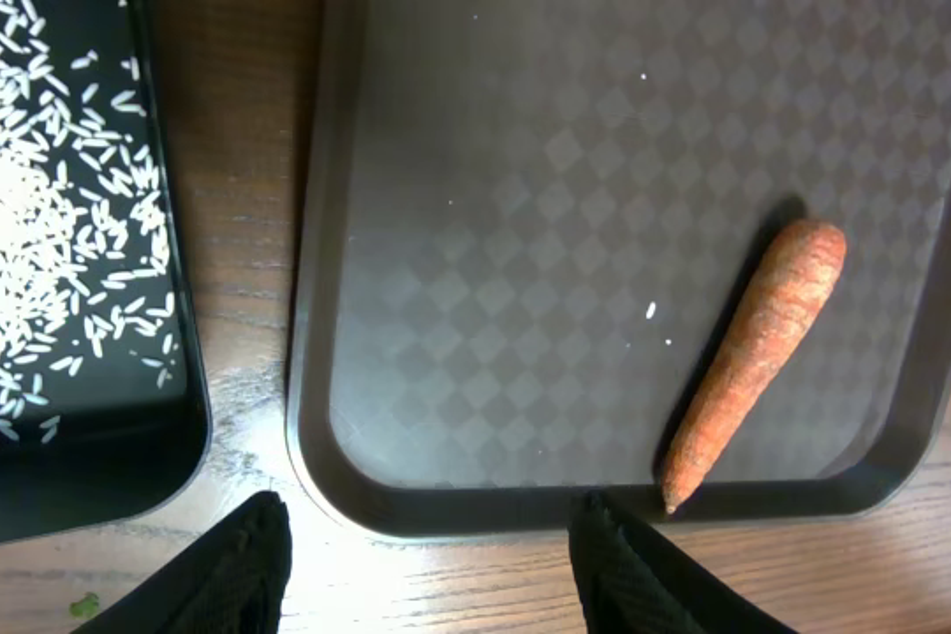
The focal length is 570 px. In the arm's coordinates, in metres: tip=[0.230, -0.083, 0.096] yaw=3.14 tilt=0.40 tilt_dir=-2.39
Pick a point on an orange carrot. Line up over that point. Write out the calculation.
Orange carrot: at (795, 279)
Going straight down, the gripper lands at: (330, 361)
Offset right in the picture ≈ 0.169 m
Offset up in the picture ≈ 0.027 m
Picture right, in the arm's axes = (cos(yaw), sin(yaw)) = (cos(3.14), sin(3.14)) = (-1.000, 0.002)
Picture up, in the arm's axes = (-sin(yaw), cos(yaw)) = (-0.002, -1.000)
Move = offset right × picture right + offset up × picture up = 0.169 × (-1.000, 0.002) + 0.027 × (-0.002, -1.000) = (-0.169, -0.027) m
Goal = tip + move = (0.230, -0.083) + (-0.169, -0.027) = (0.061, -0.110) m
Distance to move = √((-0.169)² + (-0.027)²) = 0.171 m
Already lined up (within 0.02 m)? 0.171 ≥ 0.02, so no
